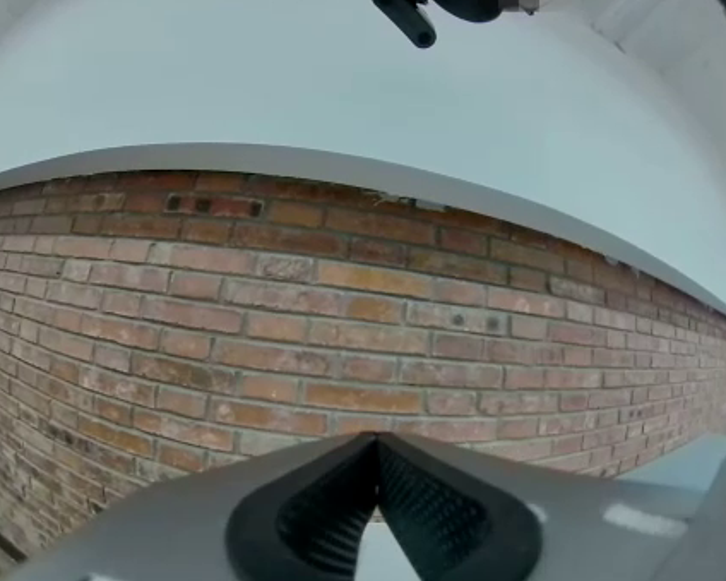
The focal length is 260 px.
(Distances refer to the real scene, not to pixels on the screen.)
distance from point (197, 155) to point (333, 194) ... 10.3 in
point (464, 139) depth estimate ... 16.0 in
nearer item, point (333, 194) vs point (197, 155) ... point (197, 155)
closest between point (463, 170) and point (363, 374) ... point (463, 170)
